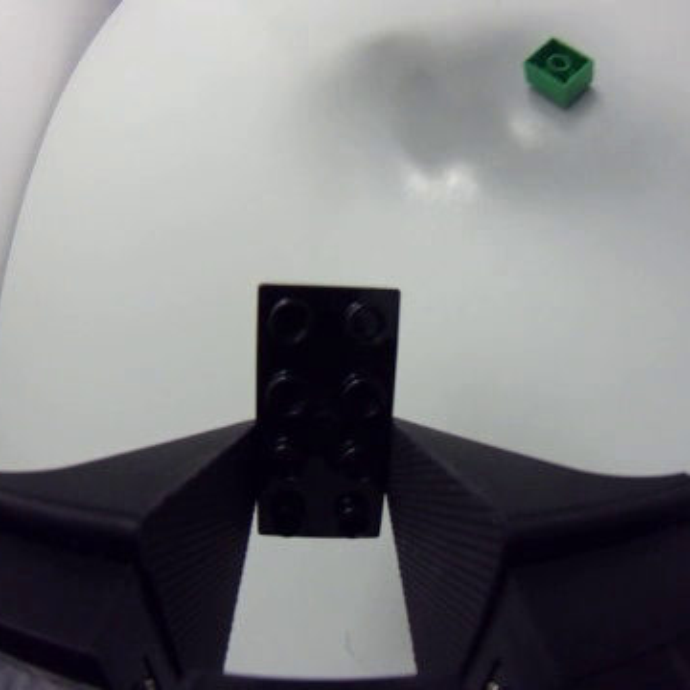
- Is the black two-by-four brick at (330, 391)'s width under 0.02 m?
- No
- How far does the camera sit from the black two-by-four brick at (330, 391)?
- Looks like 99 mm.
